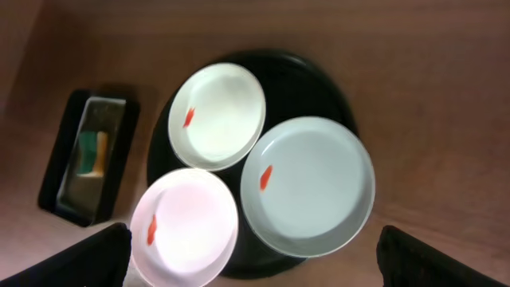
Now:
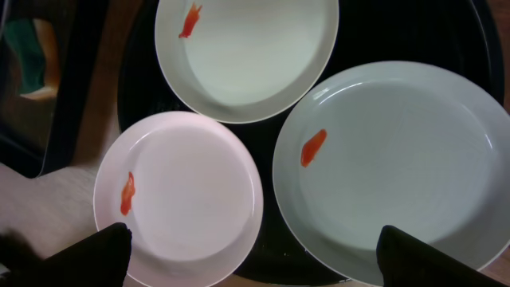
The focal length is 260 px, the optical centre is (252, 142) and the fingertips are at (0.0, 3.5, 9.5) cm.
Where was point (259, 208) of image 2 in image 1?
[235, 226]
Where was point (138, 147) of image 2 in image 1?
[158, 197]
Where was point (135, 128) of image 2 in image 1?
[156, 184]
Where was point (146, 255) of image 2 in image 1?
[165, 272]
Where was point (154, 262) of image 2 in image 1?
[170, 276]
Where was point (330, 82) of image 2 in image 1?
[267, 135]
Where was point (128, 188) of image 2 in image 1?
[152, 226]
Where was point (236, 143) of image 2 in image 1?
[218, 184]
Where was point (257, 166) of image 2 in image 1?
[233, 196]
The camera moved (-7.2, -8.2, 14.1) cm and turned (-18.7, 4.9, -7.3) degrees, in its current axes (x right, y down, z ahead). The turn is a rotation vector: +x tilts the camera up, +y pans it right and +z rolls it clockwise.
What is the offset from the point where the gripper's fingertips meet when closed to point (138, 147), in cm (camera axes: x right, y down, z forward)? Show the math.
In image 1: (158, 197)
Lens distortion: small
Without the rotation = (158, 197) rotated by (18.7, -4.9, 7.3) degrees = (132, 98)
Disparity in y = 98 - 147 = -49 px
Pixels from centre = 98 - 142 = -44 px
Depth = (focal length · move down - pixels from centre · move ahead) / disparity = (260 · (-8.2) - (-44) · 14.1) / (-49) = (-2132 - (-620.4)) / (-49) = -1511.6 / (-49) = 30.8 cm
Right of the camera ≈ -13.7 cm
Down from the camera ≈ 0.6 cm
From the fingertips = (right, down, depth) - fingertips = (-13.7, 0.6, 30.8) - (0.0, 3.5, 9.5) = (-13.7, -2.9, 21.3) cm
Between the fingers? no
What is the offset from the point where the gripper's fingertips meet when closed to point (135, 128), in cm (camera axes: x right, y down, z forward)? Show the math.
In image 1: (156, 184)
Lens distortion: small
Without the rotation = (156, 184) rotated by (18.7, -4.9, 7.3) degrees = (129, 84)
Disparity in y = 84 - 128 = -44 px
Pixels from centre = 84 - 142 = -58 px
Depth = (focal length · move down - pixels from centre · move ahead) / disparity = (260 · (-8.2) - (-58) · 14.1) / (-44) = (-2132 - (-817.8)) / (-44) = -1314.2 / (-44) = 29.9 cm
Right of the camera = (x - centre x) · depth / focal length = (135 - 252) · 29.9 / 260 = -13.5 cm
Down from the camera = (y - centre y) · depth / focal length = (128 - 142) · 29.9 / 260 = -1.6 cm
From the fingertips = (right, down, depth) - fingertips = (-13.5, -1.6, 29.9) - (0.0, 3.5, 9.5) = (-13.5, -5.1, 20.4) cm
Between the fingers? no
